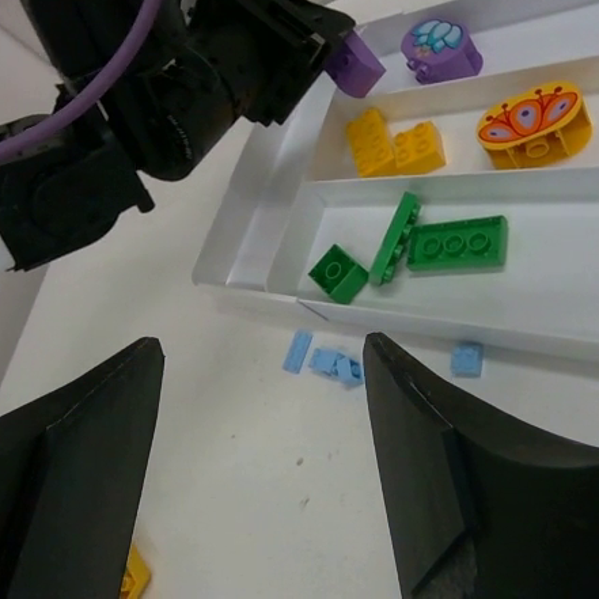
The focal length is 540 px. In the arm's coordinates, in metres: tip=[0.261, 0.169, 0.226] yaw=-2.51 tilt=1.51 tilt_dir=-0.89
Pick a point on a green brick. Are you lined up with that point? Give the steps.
Green brick: at (476, 242)
Going straight down, the gripper lands at: (517, 491)
Error right in the image ≈ 0.018 m (measured in the arm's xy plane; from this camera angle, the point appears left of the landing spot)
Error up in the image ≈ 0.149 m
Image right, in the arm's axes = (cos(yaw), sin(yaw)) = (cos(-2.51), sin(-2.51)) = (-0.807, -0.590)
Image up, in the arm's axes = (-sin(yaw), cos(yaw)) = (0.590, -0.807)
Move = error right × image right + error up × image up = 0.018 × (-0.807, -0.590) + 0.149 × (0.590, -0.807) = (0.073, -0.131) m
New position = tip + move = (0.261, 0.169) + (0.073, -0.131) = (0.334, 0.038) m
Length of the move = √(0.073² + (-0.131)²) = 0.150 m
Lined up (within 0.02 m)? 0.150 ≥ 0.02, so no
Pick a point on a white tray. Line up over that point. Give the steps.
White tray: at (596, 285)
Going straight down, the gripper lands at: (517, 491)
Error right in the image ≈ 0.071 m
Error up in the image ≈ 0.098 m
Image right, in the arm's axes = (cos(yaw), sin(yaw)) = (cos(-2.51), sin(-2.51)) = (-0.807, -0.590)
Image up, in the arm's axes = (-sin(yaw), cos(yaw)) = (0.590, -0.807)
Move = error right × image right + error up × image up = 0.071 × (-0.807, -0.590) + 0.098 × (0.590, -0.807) = (0.001, -0.121) m
New position = tip + move = (0.261, 0.169) + (0.001, -0.121) = (0.262, 0.048) m
Length of the move = √(0.001² + (-0.121)²) = 0.121 m
Already lined up (within 0.02 m)? 0.121 ≥ 0.02, so no
